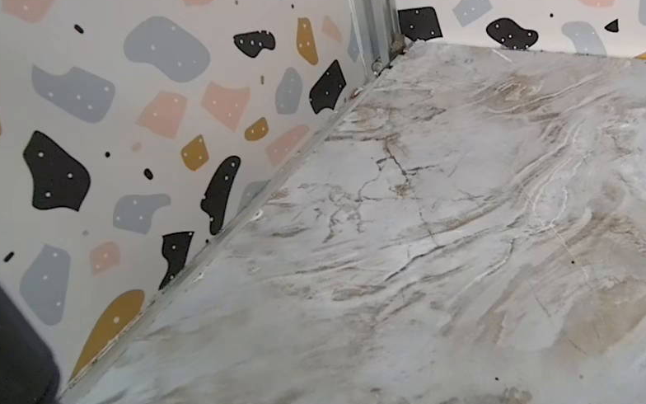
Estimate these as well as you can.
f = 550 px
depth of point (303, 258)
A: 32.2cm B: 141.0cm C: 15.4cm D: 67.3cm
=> A: 32.2cm
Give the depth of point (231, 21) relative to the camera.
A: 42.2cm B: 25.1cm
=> A: 42.2cm
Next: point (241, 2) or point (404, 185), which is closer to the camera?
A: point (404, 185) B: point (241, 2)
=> A: point (404, 185)
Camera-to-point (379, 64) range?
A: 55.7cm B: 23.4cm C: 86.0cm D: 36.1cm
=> A: 55.7cm
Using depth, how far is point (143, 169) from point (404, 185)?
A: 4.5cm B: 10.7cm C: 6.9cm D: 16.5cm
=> D: 16.5cm
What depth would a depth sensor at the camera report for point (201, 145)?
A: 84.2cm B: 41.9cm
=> B: 41.9cm
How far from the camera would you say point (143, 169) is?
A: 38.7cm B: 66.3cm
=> A: 38.7cm
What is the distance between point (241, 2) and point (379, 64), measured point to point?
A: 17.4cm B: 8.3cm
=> A: 17.4cm
